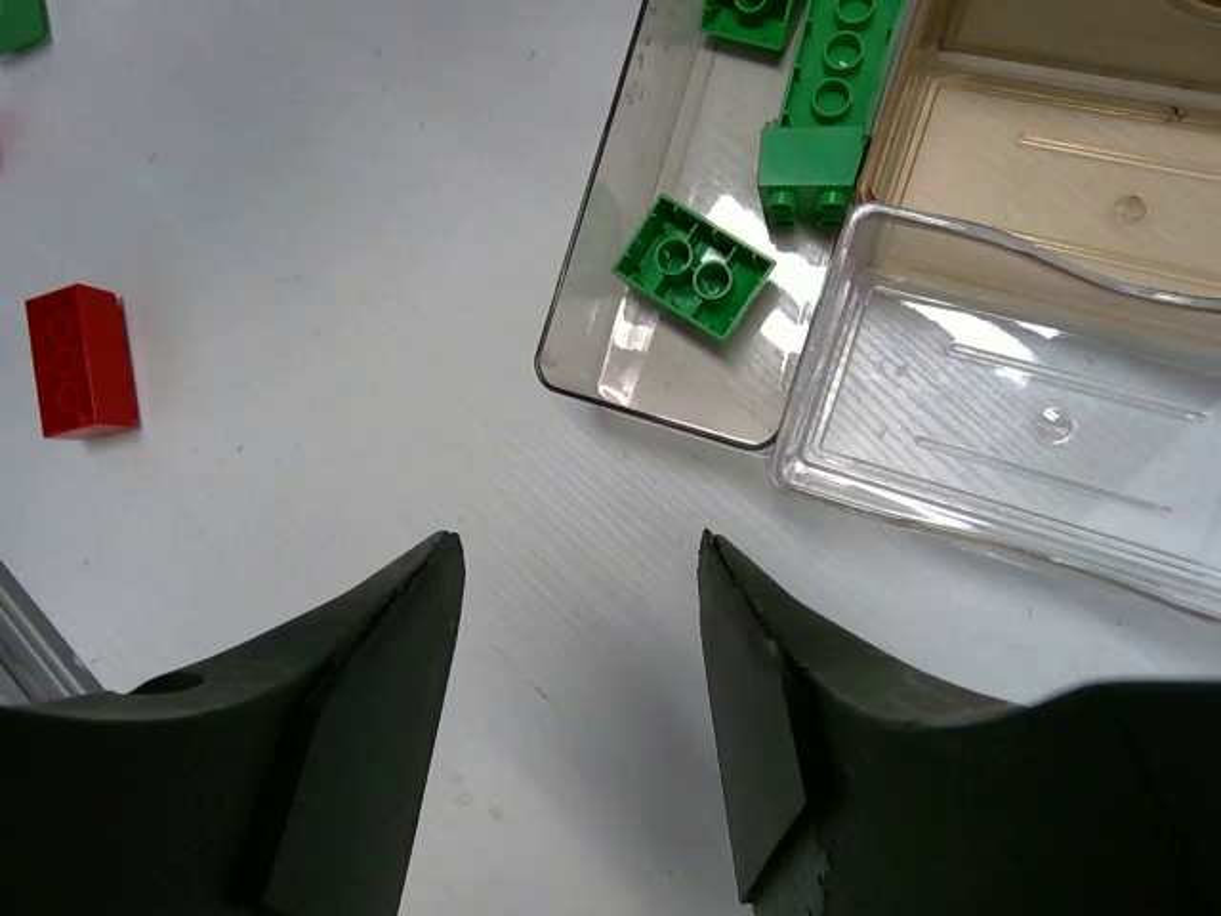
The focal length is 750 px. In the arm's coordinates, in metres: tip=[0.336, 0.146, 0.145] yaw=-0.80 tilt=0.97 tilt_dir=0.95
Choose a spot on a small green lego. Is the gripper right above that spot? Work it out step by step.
Small green lego: pixel (811, 153)
Spot straight below the gripper: (683, 535)
Gap right in the picture ~ 0.046 m
Gap up in the picture ~ 0.121 m
Picture right, in the arm's axes = (cos(yaw), sin(yaw)) = (cos(-0.80), sin(-0.80)) = (0.697, -0.717)
Picture up, in the arm's axes = (-sin(yaw), cos(yaw)) = (0.717, 0.697)
Move = gap right * picture right + gap up * picture up = 0.046 * (0.697, -0.717) + 0.121 * (0.717, 0.697) = (0.119, 0.051) m
New position = tip + move = (0.336, 0.146) + (0.119, 0.051) = (0.455, 0.197) m
Length of the move = sqrt(0.119**2 + 0.051**2) = 0.129 m
Lined up (within 0.02 m)? 0.129 >= 0.02, so no
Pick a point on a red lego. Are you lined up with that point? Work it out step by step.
Red lego: pixel (79, 329)
Spot straight below the gripper: (683, 535)
Gap right in the picture ~ -0.264 m
Gap up in the picture ~ 0.085 m
Picture right, in the arm's axes = (cos(yaw), sin(yaw)) = (cos(-0.80), sin(-0.80)) = (0.697, -0.717)
Picture up, in the arm's axes = (-sin(yaw), cos(yaw)) = (0.717, 0.697)
Move = gap right * picture right + gap up * picture up = -0.264 * (0.697, -0.717) + 0.085 * (0.717, 0.697) = (-0.123, 0.249) m
New position = tip + move = (0.336, 0.146) + (-0.123, 0.249) = (0.213, 0.395) m
Length of the move = sqrt((-0.123)**2 + 0.249**2) = 0.278 m
Lined up (within 0.02 m)? 0.278 >= 0.02, so no
